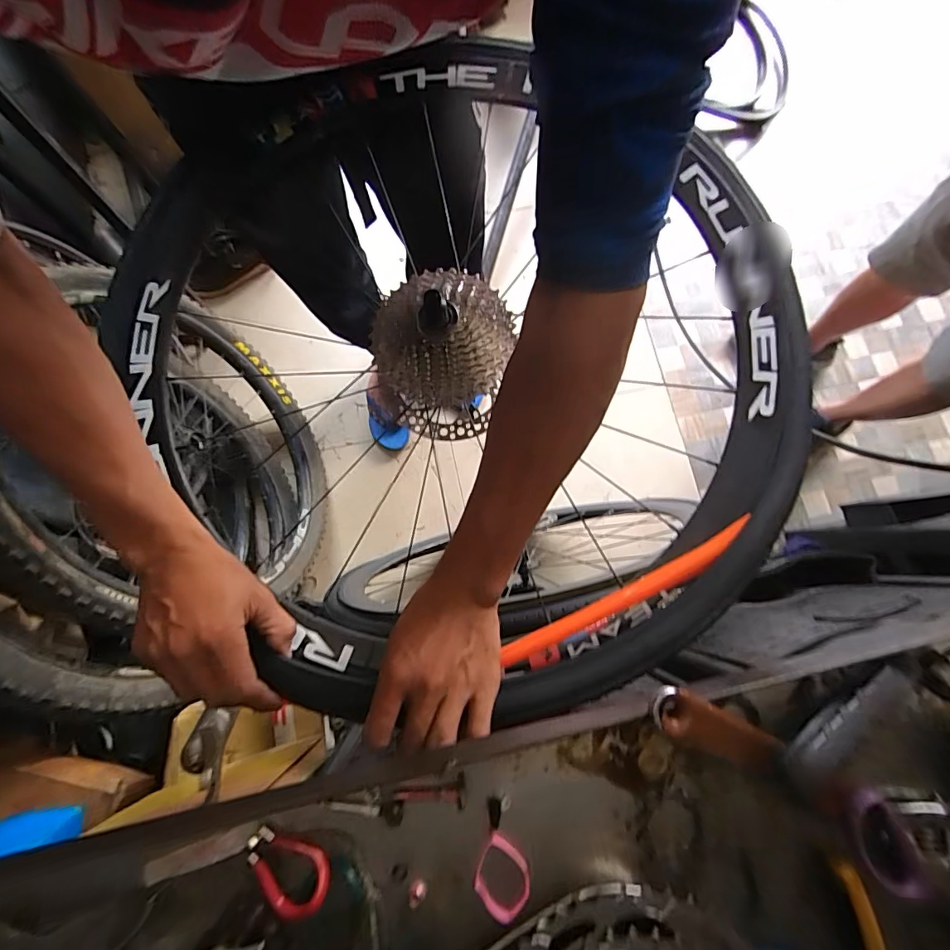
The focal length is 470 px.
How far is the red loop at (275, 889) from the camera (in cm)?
27.3
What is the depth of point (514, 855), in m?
0.28
